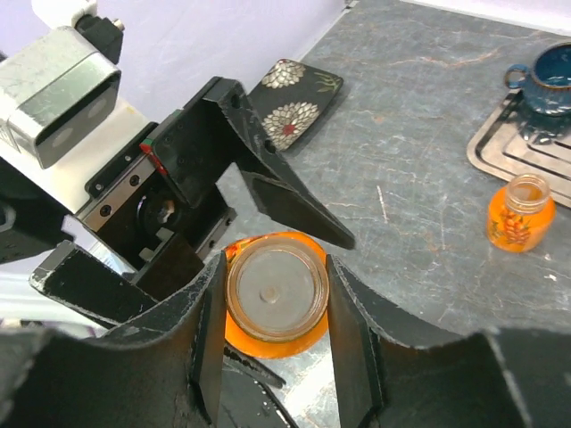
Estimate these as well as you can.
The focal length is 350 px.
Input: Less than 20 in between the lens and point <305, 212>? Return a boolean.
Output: true
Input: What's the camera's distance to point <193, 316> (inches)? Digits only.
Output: 3.4
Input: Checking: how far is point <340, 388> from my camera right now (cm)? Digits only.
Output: 11.5
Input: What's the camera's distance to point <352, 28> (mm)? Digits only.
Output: 746
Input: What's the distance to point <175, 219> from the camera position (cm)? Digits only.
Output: 21.1
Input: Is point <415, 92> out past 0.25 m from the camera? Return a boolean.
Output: true
